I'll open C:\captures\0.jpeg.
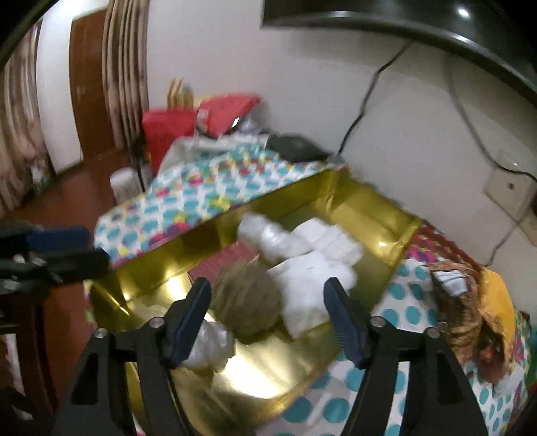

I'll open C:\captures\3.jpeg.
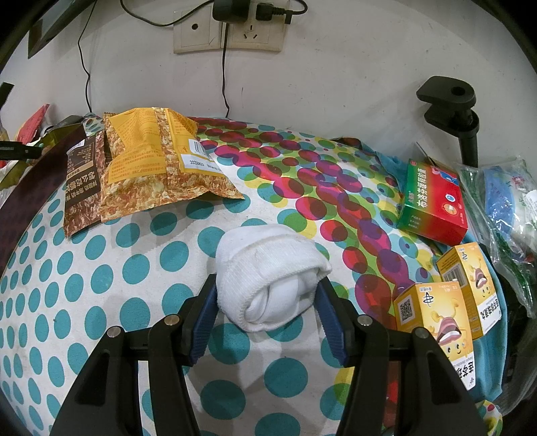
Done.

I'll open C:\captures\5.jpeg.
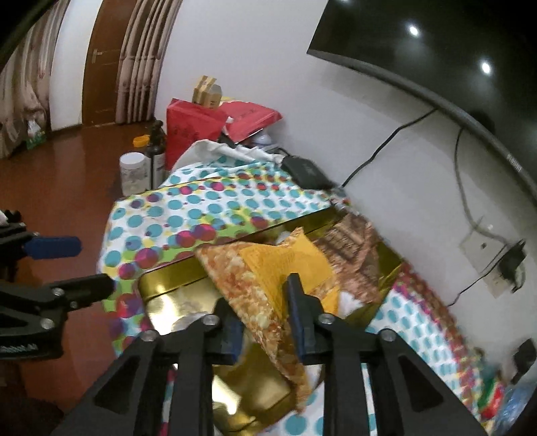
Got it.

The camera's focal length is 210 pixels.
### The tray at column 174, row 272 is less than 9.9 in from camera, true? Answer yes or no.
yes

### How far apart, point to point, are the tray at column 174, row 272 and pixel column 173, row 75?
Close to 80 in.

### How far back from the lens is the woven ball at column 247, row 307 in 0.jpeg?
The depth is 5 in.

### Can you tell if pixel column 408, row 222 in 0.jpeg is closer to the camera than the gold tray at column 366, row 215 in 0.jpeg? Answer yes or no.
yes

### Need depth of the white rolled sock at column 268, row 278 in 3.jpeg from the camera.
It's 3 in away.

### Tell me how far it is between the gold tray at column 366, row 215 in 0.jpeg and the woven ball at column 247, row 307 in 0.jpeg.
Estimated: 9 in.

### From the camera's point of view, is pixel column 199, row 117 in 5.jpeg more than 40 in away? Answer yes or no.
no

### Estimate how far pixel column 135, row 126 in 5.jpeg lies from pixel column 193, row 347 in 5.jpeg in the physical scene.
I get 110 in.

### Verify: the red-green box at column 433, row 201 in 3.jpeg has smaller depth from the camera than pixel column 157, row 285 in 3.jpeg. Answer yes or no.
no

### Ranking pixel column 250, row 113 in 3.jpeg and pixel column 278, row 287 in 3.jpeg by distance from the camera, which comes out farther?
That would be pixel column 250, row 113 in 3.jpeg.

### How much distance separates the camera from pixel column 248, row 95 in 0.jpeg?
20 in.

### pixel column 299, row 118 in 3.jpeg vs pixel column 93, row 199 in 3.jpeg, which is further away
Pixel column 299, row 118 in 3.jpeg.

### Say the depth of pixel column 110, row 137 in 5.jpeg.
Somewhere near 63 in.

